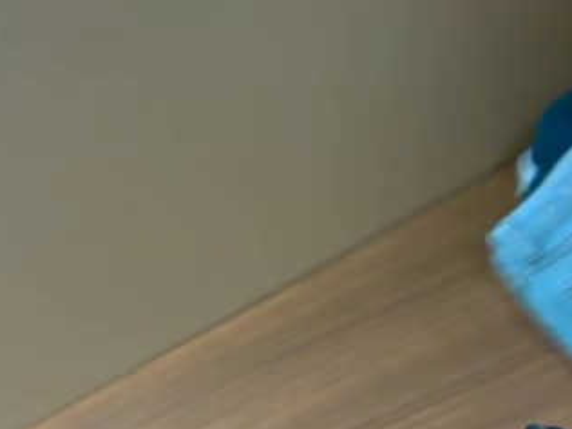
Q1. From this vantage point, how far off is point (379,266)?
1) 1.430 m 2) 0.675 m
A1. 2

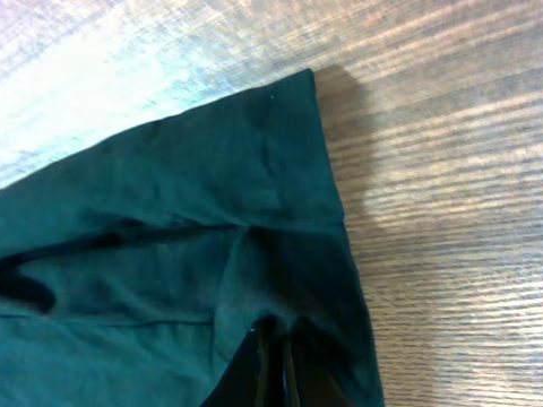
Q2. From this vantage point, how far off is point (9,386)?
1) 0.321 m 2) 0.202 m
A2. 2

